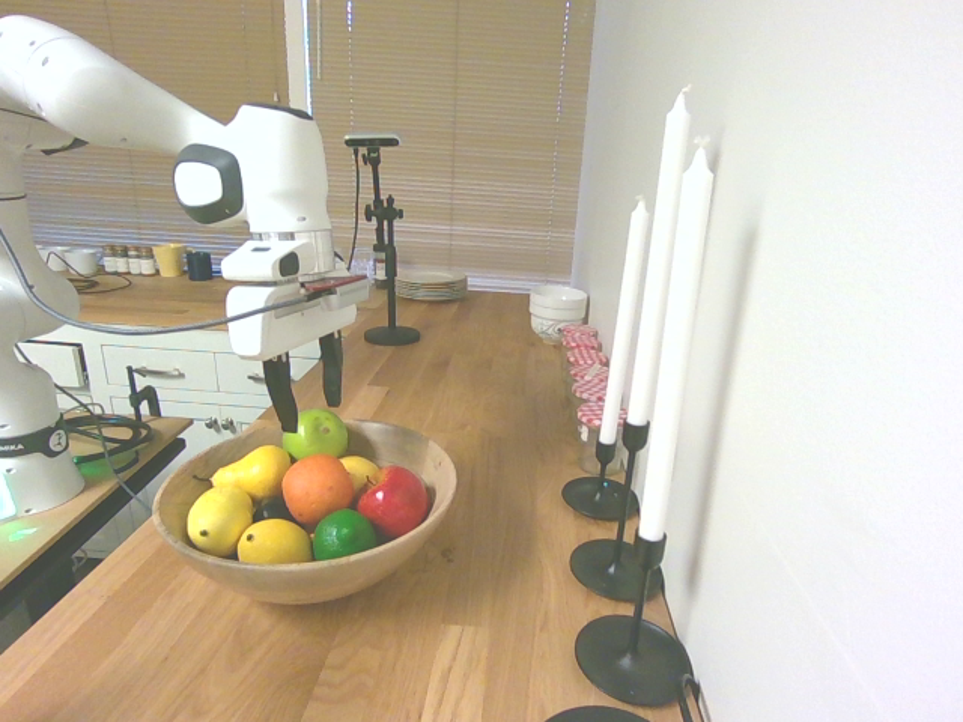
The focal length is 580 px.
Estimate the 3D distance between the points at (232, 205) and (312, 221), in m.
0.084
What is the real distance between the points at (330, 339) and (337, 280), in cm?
7.2
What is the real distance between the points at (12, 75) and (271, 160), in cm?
37.3
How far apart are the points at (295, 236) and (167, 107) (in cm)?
29.6
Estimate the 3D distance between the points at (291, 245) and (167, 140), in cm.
30.0
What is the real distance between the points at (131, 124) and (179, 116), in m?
0.056
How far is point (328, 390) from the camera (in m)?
0.734
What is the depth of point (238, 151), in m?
0.599
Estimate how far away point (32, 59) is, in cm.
67.0
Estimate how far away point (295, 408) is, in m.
0.653
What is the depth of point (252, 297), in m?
0.572
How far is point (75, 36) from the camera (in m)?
0.695
